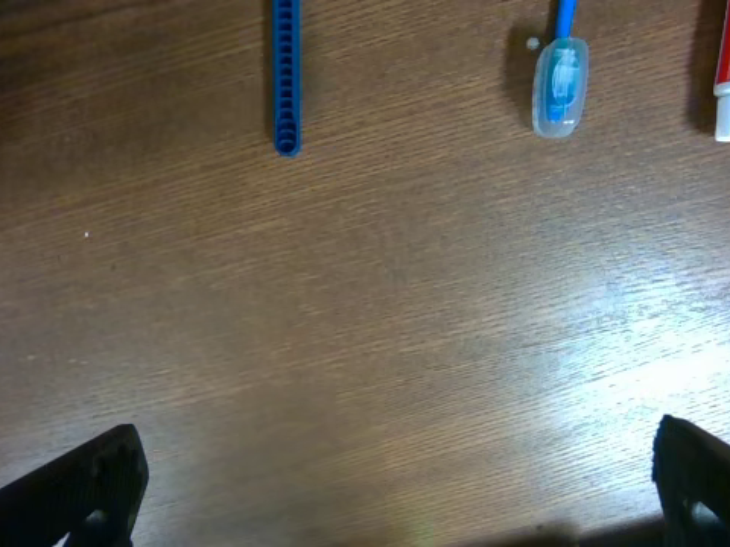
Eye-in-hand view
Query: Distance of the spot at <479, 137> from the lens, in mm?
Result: About 222 millimeters from the camera.
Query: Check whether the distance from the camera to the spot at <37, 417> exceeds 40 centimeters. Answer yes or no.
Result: no
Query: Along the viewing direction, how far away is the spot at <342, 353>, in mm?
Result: The camera is 246 millimeters from the spot at <342, 353>.
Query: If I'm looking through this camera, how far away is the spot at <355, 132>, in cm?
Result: The camera is 22.4 centimeters from the spot at <355, 132>.
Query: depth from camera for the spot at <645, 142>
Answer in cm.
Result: Depth: 22.0 centimeters.
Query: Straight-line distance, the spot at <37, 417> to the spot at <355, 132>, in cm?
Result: Around 21.8 centimeters.
